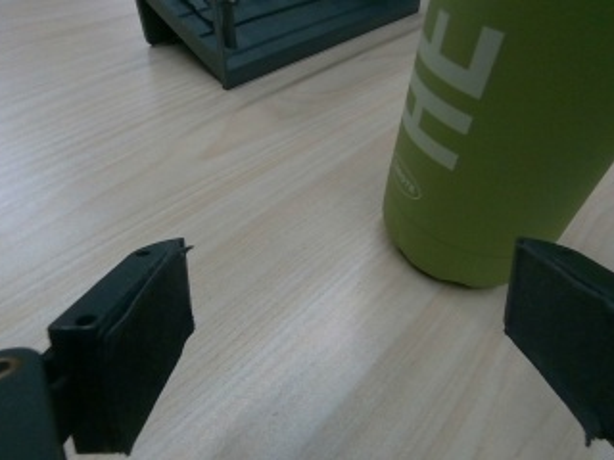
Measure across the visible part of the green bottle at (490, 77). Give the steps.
Physical size ~ 6.8 cm
Edge pixels: (425, 29), (609, 164)
Apparent size = sqrt((609 - 425)**2 + (164 - 29)**2) = 228 px
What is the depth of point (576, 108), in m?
0.104
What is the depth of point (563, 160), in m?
0.117
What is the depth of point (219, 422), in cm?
13.0
